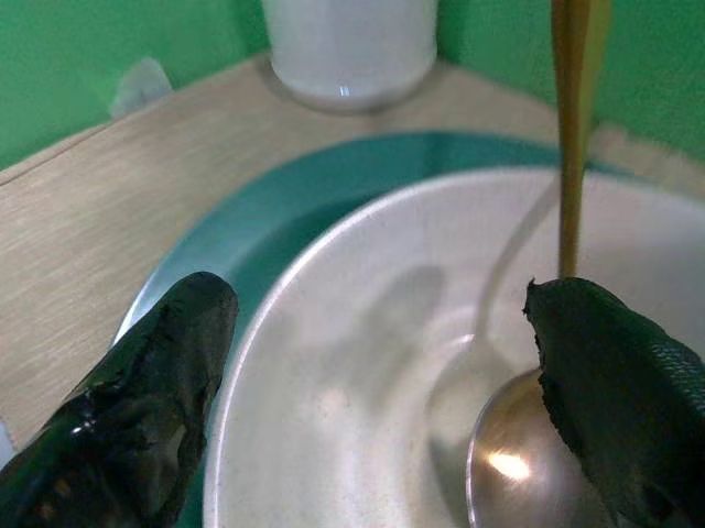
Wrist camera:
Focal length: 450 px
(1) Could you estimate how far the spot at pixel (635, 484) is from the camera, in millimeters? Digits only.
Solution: 66
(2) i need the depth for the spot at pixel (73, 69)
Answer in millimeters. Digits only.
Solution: 258
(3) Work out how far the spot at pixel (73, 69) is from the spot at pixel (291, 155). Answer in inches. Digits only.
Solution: 5.4
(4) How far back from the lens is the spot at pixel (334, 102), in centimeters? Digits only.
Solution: 26.3
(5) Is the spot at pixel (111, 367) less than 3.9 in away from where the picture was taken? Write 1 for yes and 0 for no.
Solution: 1
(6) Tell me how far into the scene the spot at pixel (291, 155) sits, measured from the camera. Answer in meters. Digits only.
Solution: 0.251
